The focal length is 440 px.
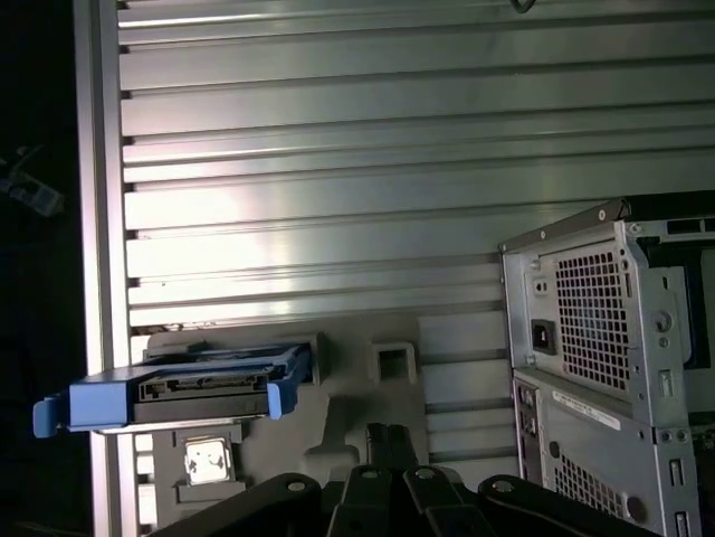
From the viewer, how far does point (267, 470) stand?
0.347 metres

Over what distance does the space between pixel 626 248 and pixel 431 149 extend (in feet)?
0.669

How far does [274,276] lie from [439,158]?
0.169 metres

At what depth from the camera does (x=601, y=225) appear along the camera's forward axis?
0.215 m

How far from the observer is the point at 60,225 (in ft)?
3.834

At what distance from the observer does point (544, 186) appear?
37.0 cm

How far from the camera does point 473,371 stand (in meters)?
0.360

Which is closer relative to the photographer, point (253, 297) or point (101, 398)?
point (101, 398)

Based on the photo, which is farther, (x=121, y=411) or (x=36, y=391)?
(x=36, y=391)

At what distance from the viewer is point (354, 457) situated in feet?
1.126

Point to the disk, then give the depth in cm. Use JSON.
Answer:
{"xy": [207, 384], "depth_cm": 20.8}

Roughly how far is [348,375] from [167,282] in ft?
0.546

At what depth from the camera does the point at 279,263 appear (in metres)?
0.363

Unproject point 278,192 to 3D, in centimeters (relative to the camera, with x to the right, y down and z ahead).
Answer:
(-6.5, -6.7, 36.6)

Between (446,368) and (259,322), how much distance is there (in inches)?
6.17

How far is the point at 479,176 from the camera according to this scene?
369 mm

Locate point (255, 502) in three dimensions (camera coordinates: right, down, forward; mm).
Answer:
(-23, 51, 98)

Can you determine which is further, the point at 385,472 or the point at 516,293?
the point at 516,293
